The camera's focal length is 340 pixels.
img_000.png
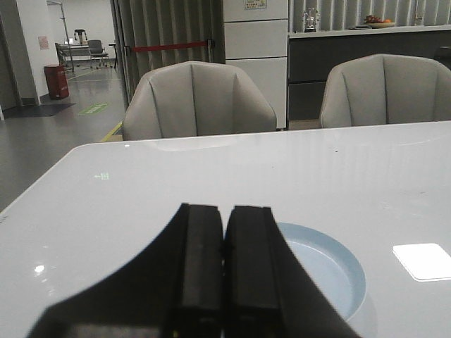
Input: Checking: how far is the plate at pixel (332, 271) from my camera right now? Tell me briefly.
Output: Around 39.4 cm.
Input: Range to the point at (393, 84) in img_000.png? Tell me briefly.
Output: It's roughly 109.8 cm from the lens.
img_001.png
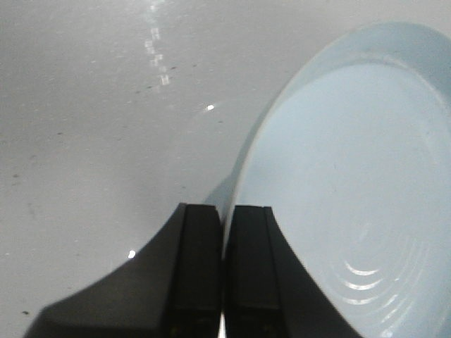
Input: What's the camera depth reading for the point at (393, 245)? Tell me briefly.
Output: The camera is 17.4 cm from the point at (393, 245).
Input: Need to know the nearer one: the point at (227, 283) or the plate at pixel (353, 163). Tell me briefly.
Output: Going with the point at (227, 283).
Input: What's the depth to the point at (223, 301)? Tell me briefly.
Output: The camera is 8.0 cm from the point at (223, 301).
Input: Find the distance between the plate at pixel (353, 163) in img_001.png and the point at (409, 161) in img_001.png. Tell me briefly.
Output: About 3.7 cm apart.
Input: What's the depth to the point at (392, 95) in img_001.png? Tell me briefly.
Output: The depth is 16.2 cm.
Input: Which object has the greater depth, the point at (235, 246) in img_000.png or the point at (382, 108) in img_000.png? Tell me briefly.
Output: The point at (382, 108) in img_000.png is the more distant one.
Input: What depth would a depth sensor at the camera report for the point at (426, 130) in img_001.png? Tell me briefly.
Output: Close to 17.6 cm.
